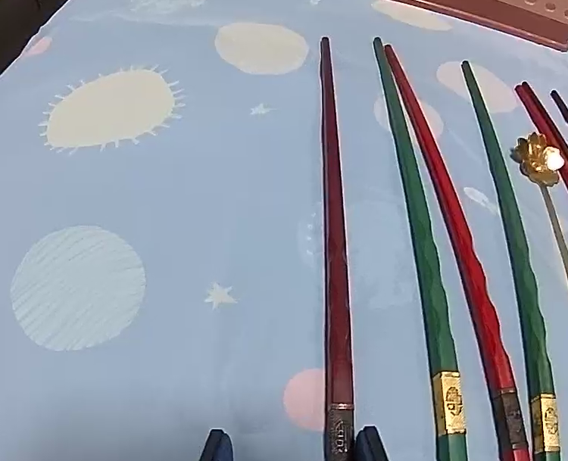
Of the dark red chopstick located at (336, 291) and the surface at (326, 145), the more remote from the camera is the surface at (326, 145).
The z-distance from the camera to the surface at (461, 399) is 0.128 m.
Out of the surface at (235, 393) and the surface at (532, 266), the one further from the camera is the surface at (532, 266).
Comparing the surface at (430, 216) and the surface at (175, 329), the more distant object is the surface at (430, 216).
As far as I can tell, the surface at (184, 196) is 0.170 m from the camera.
